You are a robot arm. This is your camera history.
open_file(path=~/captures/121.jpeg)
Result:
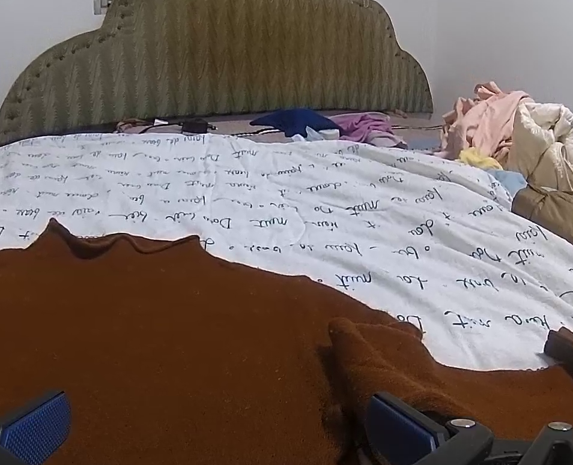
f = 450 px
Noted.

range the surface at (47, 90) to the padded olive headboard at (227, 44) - 66.6 cm
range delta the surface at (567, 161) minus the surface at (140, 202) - 31.0 cm
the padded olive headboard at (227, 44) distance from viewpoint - 154.1 cm
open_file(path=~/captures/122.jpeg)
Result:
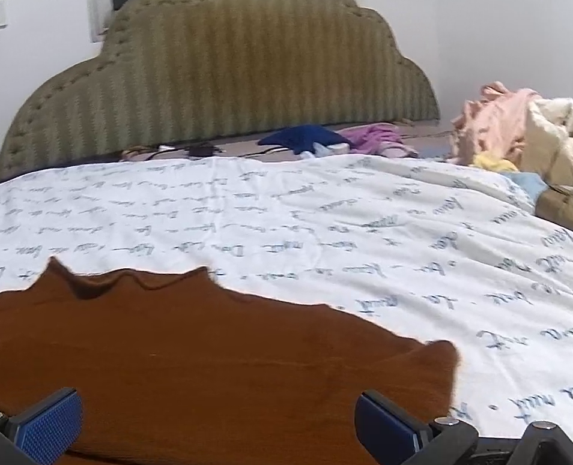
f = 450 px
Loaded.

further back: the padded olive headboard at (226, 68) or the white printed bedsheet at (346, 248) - the padded olive headboard
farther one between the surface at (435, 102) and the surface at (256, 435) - the surface at (435, 102)
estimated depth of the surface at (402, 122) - 216.8 cm
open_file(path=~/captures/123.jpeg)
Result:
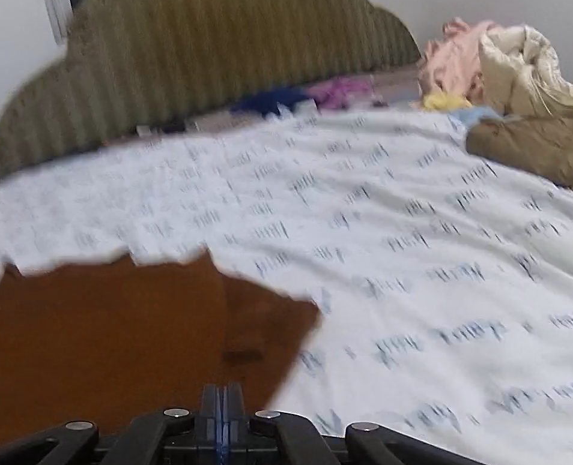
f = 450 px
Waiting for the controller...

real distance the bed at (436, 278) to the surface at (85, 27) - 142.3 cm
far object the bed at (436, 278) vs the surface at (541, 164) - the surface at (541, 164)
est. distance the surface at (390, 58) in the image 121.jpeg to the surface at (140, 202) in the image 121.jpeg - 188.8 cm
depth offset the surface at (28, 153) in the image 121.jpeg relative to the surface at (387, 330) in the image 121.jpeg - 44.2 cm
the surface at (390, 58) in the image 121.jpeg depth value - 209.1 cm
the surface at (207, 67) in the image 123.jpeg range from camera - 158.9 cm
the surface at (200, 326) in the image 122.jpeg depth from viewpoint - 33.5 cm
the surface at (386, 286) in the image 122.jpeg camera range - 39.5 cm
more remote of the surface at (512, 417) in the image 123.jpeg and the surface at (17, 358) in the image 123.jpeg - the surface at (17, 358) in the image 123.jpeg
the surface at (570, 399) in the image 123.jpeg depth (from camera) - 20.4 cm
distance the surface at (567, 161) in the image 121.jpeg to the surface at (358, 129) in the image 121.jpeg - 64.7 cm
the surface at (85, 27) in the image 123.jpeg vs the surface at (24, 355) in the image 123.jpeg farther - the surface at (85, 27) in the image 123.jpeg
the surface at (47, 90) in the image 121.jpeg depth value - 120.1 cm
